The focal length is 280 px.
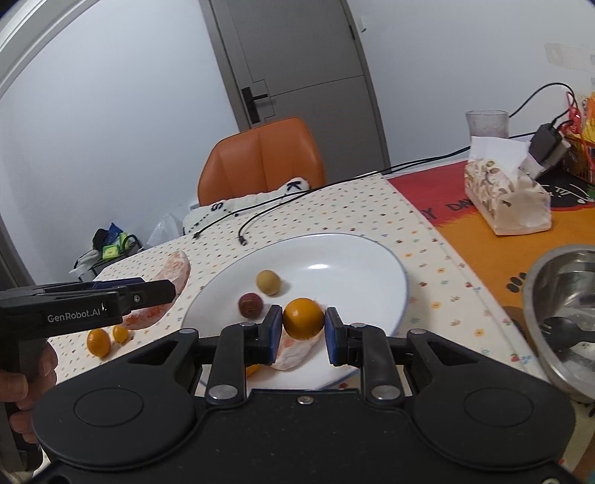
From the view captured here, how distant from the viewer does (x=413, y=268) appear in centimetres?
27.1

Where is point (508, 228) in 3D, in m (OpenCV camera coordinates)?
(0.237, -0.020, 0.261)

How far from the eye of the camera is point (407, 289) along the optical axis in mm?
197

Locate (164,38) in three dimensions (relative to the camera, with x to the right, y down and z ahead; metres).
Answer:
(-0.894, -1.312, 1.222)

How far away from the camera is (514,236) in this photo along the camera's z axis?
262mm

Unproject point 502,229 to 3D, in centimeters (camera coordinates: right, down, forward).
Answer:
(22.9, -1.9, 26.5)

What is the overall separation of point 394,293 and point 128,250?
194.4cm

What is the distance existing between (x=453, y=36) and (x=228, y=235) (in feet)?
3.09

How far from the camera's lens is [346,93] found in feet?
5.03

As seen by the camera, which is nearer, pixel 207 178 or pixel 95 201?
pixel 207 178

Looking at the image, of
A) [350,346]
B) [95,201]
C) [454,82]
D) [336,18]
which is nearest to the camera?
[350,346]

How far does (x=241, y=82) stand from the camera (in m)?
1.44

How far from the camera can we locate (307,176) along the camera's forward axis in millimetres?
809

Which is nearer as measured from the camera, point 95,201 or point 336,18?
point 336,18

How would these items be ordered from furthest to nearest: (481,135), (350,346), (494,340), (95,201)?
(95,201)
(481,135)
(494,340)
(350,346)

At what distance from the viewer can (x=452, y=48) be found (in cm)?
67.0

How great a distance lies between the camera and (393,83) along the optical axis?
4.077 ft

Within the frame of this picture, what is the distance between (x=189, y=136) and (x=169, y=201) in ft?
1.52

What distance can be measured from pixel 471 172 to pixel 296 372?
0.35m

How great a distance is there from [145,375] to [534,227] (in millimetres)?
374

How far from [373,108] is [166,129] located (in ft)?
4.39

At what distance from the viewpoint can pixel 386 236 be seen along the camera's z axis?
0.34 metres
